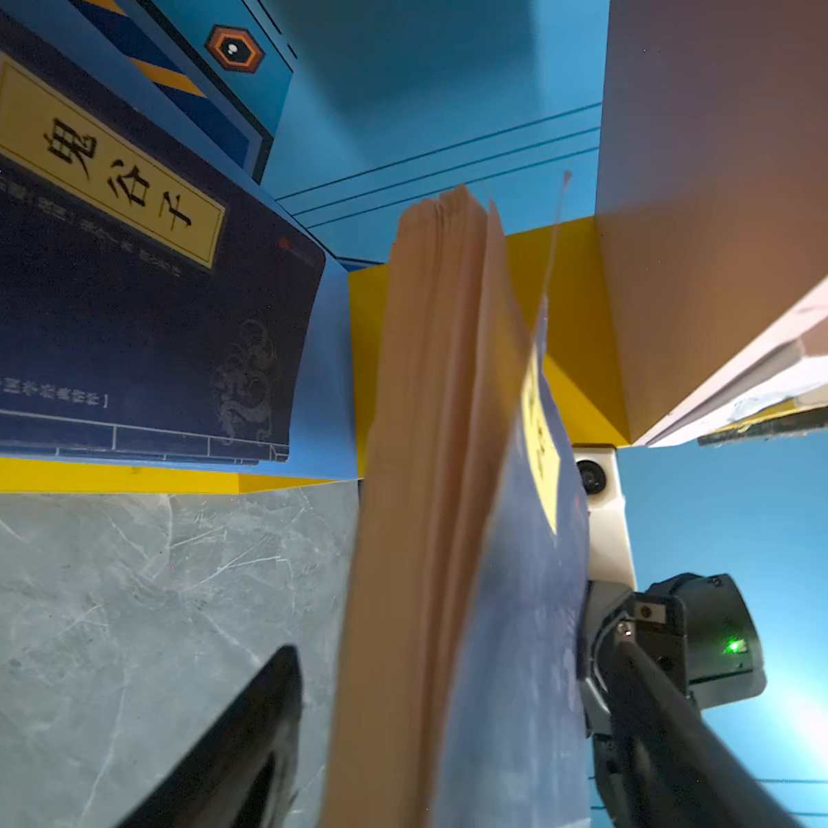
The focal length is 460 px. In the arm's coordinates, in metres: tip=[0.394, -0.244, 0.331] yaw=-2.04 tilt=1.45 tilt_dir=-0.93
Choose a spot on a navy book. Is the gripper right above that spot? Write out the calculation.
Navy book: at (85, 287)
Where the gripper would land: left of the picture
Error right in the picture ≈ -0.025 m (measured parallel to the ground, though from here the point appears right of the landing spot)
Error up in the picture ≈ 0.124 m
Picture right, in the arm's axes = (cos(yaw), sin(yaw)) = (cos(-2.04), sin(-2.04)) = (-0.452, -0.892)
Picture up, in the arm's axes = (-sin(yaw), cos(yaw)) = (0.892, -0.452)
Move = error right × picture right + error up × picture up = -0.025 × (-0.452, -0.892) + 0.124 × (0.892, -0.452) = (0.122, -0.034) m
Target = tip + move = (0.394, -0.244) + (0.122, -0.034) = (0.516, -0.278) m
Distance to move = √(0.122² + (-0.034)²) = 0.127 m
Lined up (within 0.02 m)? 0.127 ≥ 0.02, so no
